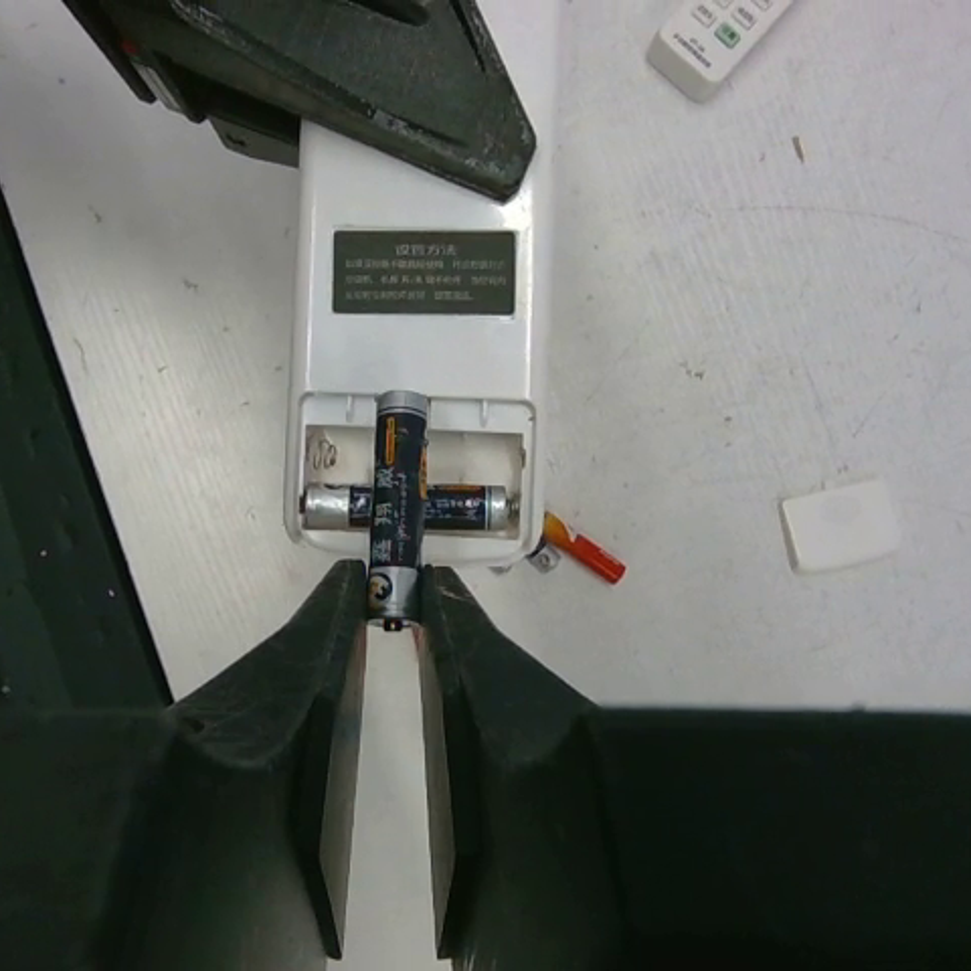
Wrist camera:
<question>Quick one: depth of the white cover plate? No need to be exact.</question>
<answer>351 mm</answer>
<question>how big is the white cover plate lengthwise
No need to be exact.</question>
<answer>53 mm</answer>
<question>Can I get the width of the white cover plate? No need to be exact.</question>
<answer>36 mm</answer>
